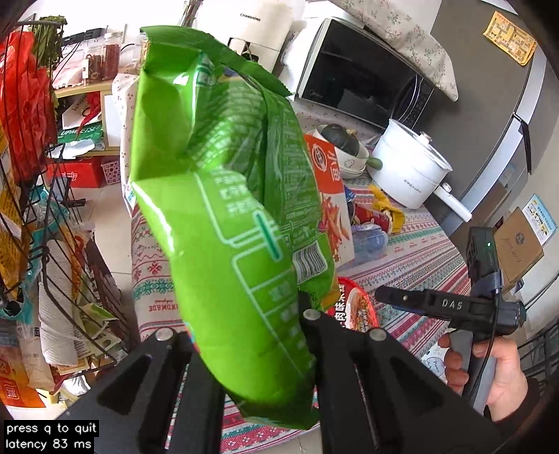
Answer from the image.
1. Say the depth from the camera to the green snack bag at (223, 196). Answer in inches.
2.4 inches
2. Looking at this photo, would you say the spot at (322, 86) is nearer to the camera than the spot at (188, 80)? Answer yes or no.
No
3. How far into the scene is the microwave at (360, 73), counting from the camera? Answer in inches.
17.3 inches
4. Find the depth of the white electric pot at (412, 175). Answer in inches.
17.7 inches
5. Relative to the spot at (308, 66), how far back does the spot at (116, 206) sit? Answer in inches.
7.4 inches
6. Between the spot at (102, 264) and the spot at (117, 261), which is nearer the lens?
The spot at (102, 264)
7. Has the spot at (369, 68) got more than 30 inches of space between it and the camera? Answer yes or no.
No
